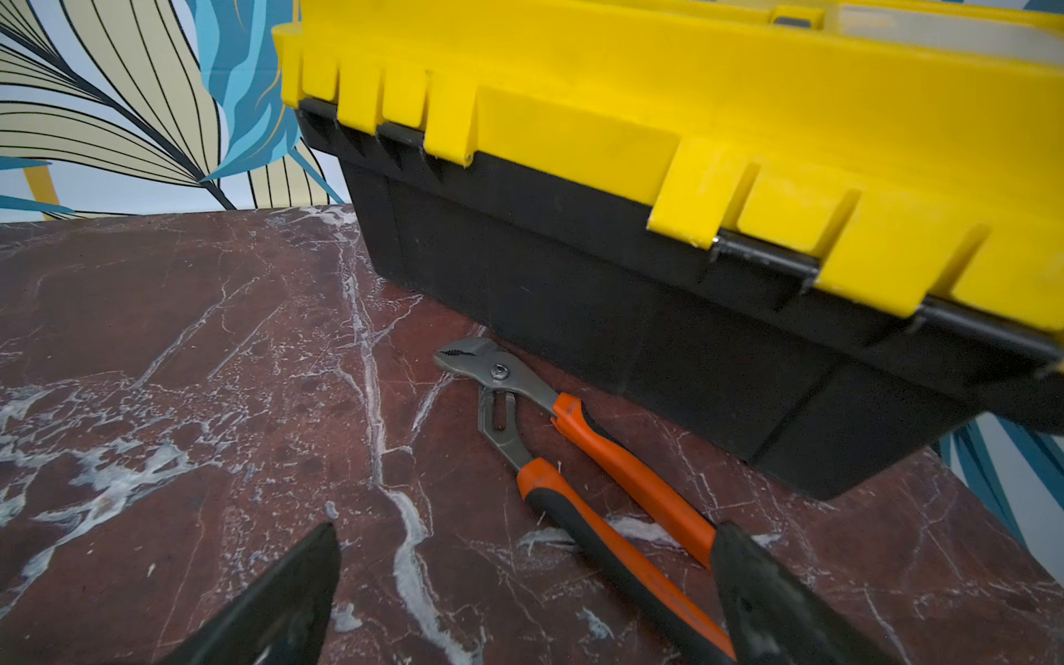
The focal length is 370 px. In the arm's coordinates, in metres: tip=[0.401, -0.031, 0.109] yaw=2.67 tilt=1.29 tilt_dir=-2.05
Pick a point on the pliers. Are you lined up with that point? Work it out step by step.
Pliers: pixel (617, 466)
Where the gripper would land, going straight down: (516, 629)
Gap right in the image: about 0.050 m
Gap up in the image: about 0.062 m
Image right, in the arm's axes = (cos(yaw), sin(yaw)) = (cos(2.67), sin(2.67)) = (-0.891, 0.454)
Image up, in the arm's axes = (-sin(yaw), cos(yaw)) = (-0.454, -0.891)
Move = gap right * image right + gap up * image up = 0.050 * (-0.891, 0.454) + 0.062 * (-0.454, -0.891) = (-0.073, -0.033) m
Target = tip + move = (0.401, -0.031) + (-0.073, -0.033) = (0.328, -0.064) m
Length of the move = sqrt((-0.073)^2 + (-0.033)^2) = 0.080 m
Lined up (within 0.02 m)? 0.080 >= 0.02, so no
